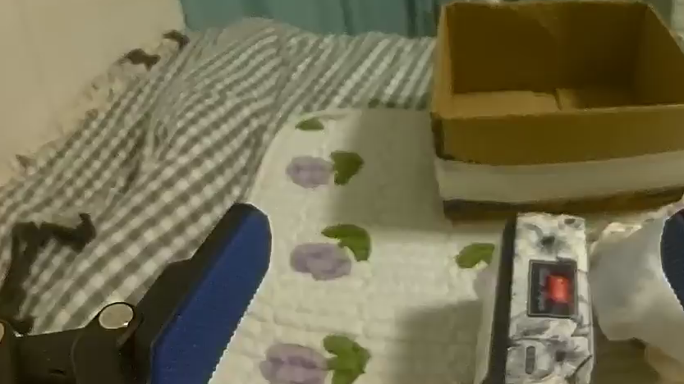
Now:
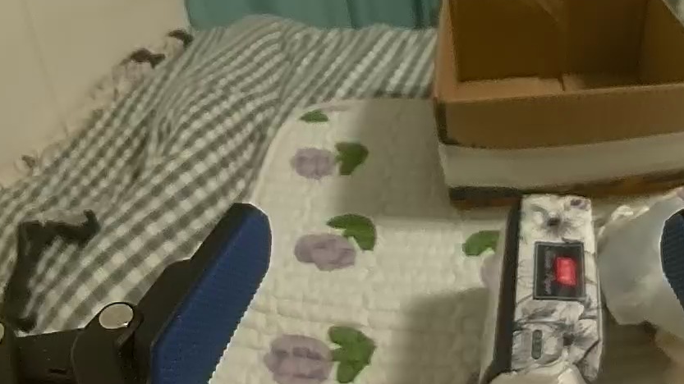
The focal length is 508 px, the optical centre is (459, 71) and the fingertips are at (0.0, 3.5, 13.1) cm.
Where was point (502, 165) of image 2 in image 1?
[496, 180]
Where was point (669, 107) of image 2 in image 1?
[662, 126]
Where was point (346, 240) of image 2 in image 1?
[342, 249]
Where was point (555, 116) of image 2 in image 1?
[550, 133]
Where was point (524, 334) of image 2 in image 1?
[518, 350]
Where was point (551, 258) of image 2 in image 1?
[545, 275]
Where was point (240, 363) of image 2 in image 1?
[236, 369]
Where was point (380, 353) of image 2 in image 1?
[375, 362]
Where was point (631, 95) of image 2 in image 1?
[625, 115]
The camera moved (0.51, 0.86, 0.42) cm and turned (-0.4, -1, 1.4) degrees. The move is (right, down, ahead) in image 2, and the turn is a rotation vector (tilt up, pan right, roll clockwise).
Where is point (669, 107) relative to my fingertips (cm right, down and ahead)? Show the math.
Match in image 1: (662, 126)
Lens distortion: too large to triangulate
Depth by eye ≈ 34.6 cm
Right of the camera ≈ 15.3 cm
Down from the camera ≈ 2.6 cm
From the fingertips = (right, down, depth) - fingertips = (15.3, 2.6, 34.6) - (0.0, 3.5, 13.1) = (15.3, -0.9, 21.5) cm
Between the fingers? no
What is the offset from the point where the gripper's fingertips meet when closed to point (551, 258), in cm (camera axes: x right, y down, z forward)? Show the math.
Match in image 1: (545, 275)
Lens distortion: too large to triangulate
Depth by eye ≈ 24.0 cm
Right of the camera ≈ 4.6 cm
Down from the camera ≈ 9.4 cm
From the fingertips = (right, down, depth) - fingertips = (4.6, 9.4, 24.0) - (0.0, 3.5, 13.1) = (4.6, 5.9, 10.9) cm
Between the fingers? no
